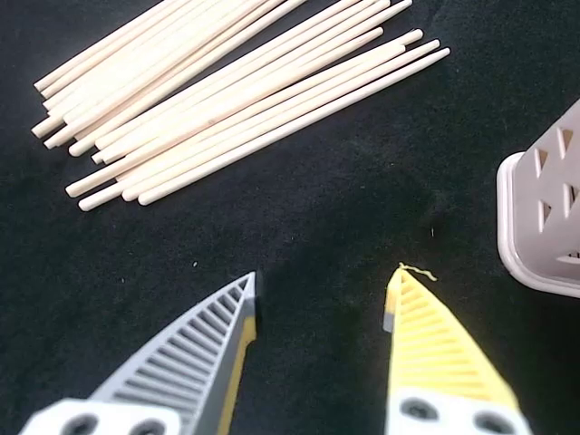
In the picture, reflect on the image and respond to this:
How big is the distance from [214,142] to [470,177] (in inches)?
5.12

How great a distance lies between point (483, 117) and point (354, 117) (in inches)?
2.75

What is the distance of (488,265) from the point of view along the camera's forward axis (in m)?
0.193

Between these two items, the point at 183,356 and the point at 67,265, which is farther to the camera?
the point at 67,265

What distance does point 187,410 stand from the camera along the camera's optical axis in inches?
3.01

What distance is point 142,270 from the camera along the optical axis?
18.4cm

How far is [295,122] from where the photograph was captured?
0.212 m

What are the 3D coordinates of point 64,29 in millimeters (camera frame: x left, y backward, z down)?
(120, -230, -102)

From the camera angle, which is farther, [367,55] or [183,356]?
[367,55]

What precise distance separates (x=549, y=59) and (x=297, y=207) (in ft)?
0.581

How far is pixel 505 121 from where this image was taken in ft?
0.728

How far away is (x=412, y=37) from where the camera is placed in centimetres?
23.5

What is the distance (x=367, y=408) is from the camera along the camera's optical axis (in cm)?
16.8

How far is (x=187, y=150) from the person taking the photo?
204 millimetres

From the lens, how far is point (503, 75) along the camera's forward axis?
23.3 centimetres

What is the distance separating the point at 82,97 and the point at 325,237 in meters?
0.143

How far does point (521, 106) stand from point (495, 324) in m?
0.122

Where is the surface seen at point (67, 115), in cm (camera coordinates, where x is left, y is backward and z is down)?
(10.6, -20.6, -4.9)

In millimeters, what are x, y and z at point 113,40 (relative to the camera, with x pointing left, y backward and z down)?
(91, -226, -94)

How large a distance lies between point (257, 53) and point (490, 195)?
0.143 m

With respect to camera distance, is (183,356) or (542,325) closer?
(183,356)
